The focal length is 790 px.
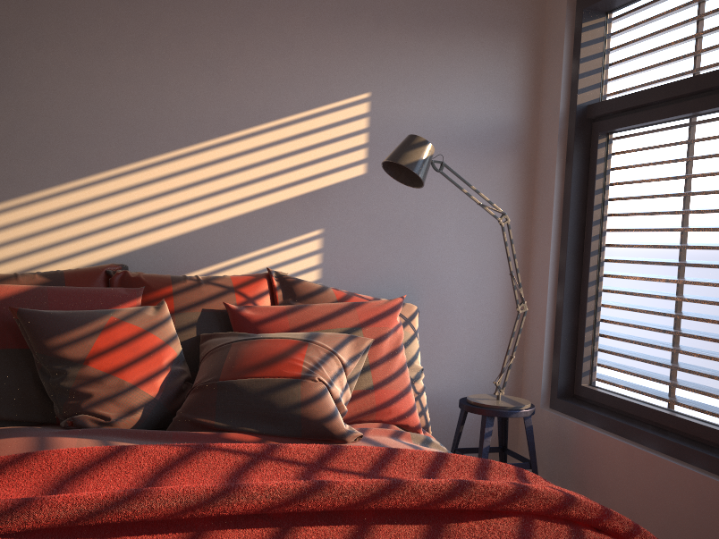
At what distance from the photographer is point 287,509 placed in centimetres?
162

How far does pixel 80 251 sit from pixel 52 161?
0.39 m

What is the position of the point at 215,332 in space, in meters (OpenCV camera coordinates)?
(-0.57, 0.25, 3.10)

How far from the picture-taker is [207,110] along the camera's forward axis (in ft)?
11.5

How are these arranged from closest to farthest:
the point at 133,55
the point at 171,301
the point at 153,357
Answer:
the point at 153,357 → the point at 171,301 → the point at 133,55

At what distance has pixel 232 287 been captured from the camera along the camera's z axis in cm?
327

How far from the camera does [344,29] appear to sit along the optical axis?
366 cm

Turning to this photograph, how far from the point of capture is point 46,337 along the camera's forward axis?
8.52 ft

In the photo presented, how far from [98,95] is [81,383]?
140cm

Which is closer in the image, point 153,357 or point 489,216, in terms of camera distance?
point 153,357

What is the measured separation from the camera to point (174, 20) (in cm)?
344

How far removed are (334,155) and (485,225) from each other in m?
0.83

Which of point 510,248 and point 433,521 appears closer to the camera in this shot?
point 433,521

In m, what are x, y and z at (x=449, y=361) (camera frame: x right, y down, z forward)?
(0.44, 0.45, 3.89)

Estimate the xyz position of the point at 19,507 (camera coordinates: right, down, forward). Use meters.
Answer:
(-0.64, 0.45, 1.45)

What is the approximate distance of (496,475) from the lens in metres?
2.11

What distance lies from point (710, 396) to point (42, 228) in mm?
2755

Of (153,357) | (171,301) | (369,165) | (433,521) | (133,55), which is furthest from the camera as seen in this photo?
(369,165)

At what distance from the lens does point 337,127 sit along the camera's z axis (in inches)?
145

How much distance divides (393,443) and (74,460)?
1094 mm

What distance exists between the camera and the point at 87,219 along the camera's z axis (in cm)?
337

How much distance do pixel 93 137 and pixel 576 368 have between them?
7.99 ft

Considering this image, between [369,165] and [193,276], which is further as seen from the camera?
[369,165]
